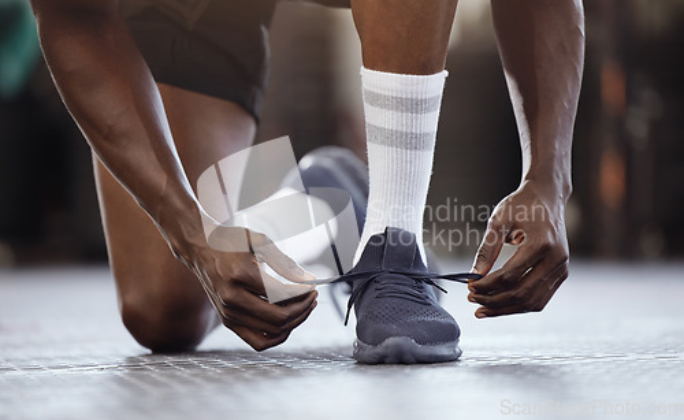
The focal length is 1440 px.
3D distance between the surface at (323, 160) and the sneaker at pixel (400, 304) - 2 ft.
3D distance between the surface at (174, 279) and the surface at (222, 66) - 1 ft.
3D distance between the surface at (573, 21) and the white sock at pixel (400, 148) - 1 ft.
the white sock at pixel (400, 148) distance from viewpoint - 5 ft.
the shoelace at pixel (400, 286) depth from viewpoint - 5 ft.
